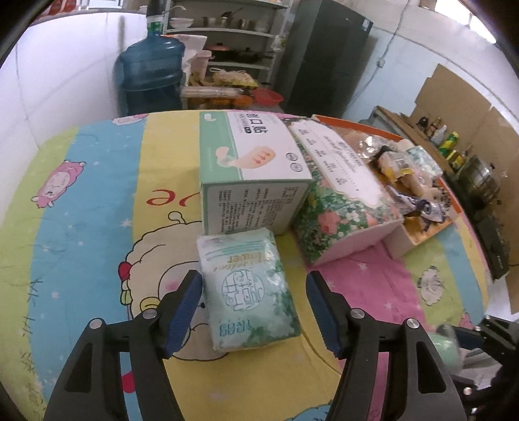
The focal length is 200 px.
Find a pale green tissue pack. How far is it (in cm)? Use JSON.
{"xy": [247, 290], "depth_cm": 11.0}
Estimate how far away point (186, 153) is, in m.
0.204
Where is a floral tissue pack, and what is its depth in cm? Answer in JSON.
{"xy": [338, 197], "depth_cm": 12.7}
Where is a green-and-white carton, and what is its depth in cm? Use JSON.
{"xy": [251, 172], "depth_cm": 10.8}
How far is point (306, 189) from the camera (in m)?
0.122
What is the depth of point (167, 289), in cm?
12.5
